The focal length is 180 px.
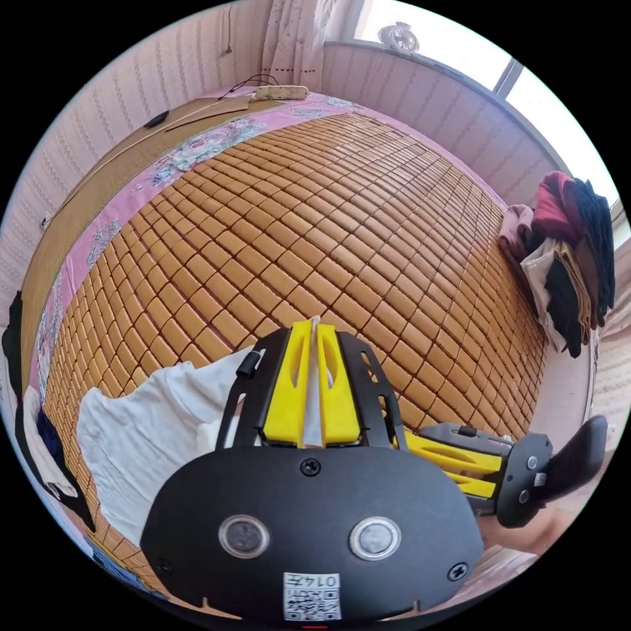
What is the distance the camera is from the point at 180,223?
0.180 metres

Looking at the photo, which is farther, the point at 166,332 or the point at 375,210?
the point at 375,210

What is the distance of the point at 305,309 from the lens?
0.170 m

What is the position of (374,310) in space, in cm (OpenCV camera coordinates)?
(5.6, -1.2, 17.8)

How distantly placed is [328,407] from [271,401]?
2.4cm

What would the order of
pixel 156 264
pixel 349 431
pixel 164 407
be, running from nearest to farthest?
pixel 349 431 → pixel 164 407 → pixel 156 264

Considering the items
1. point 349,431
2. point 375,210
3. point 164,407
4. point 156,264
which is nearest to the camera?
point 349,431

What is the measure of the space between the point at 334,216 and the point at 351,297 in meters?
0.107

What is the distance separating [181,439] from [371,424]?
0.176 m

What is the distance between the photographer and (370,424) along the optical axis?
2.46 inches

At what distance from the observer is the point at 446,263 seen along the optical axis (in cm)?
20.8

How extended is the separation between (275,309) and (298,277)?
0.128ft

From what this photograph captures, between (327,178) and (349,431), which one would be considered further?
(327,178)

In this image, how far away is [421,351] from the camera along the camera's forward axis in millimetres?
172

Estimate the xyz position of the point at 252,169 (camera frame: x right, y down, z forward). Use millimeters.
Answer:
(-102, -236, 216)

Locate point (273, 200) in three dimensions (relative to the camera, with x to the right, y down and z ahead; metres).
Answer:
(-0.056, -0.155, 0.202)

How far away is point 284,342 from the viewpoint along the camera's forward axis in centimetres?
9.8

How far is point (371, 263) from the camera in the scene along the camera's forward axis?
19.1cm

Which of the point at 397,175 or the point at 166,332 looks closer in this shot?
the point at 166,332

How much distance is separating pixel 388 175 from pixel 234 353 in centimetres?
35.2

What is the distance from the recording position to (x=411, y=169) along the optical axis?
26.6 cm

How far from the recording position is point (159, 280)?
0.159 meters

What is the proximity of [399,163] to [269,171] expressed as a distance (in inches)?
10.04
